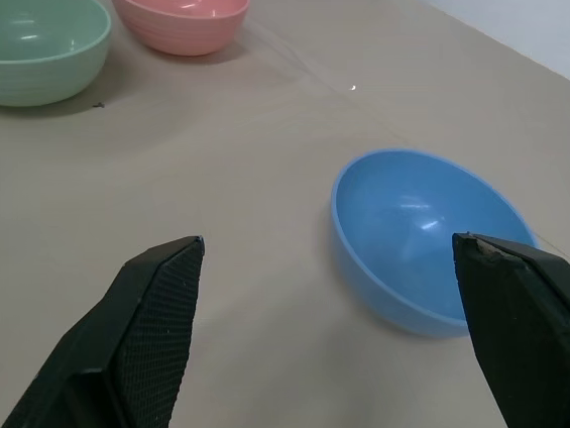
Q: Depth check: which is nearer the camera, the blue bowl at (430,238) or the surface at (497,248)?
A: The surface at (497,248) sits closer.
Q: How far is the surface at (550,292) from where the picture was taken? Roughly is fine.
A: It's about 7cm away.
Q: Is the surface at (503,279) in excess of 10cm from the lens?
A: no
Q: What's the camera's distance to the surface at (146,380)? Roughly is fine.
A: The camera is 7cm from the surface at (146,380).
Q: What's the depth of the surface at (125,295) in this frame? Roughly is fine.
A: I'd say 7cm.
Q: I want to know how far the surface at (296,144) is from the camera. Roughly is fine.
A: It's about 34cm away.
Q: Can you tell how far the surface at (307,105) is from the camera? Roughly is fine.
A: The camera is 39cm from the surface at (307,105).
